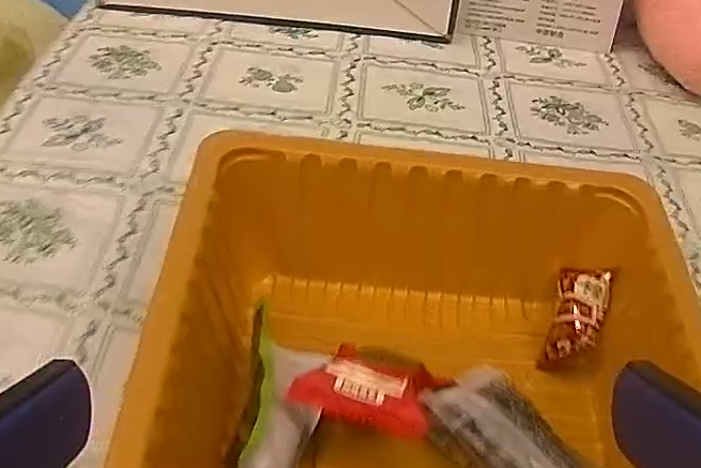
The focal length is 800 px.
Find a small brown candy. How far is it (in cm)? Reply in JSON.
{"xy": [578, 317], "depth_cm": 34.3}
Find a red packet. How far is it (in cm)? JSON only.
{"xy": [364, 387], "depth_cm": 28.5}
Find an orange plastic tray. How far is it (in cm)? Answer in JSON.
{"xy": [428, 183], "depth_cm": 36.1}
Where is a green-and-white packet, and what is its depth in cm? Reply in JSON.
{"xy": [268, 429], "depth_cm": 28.2}
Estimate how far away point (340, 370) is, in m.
0.291
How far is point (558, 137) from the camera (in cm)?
50.1
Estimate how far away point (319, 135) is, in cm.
47.6
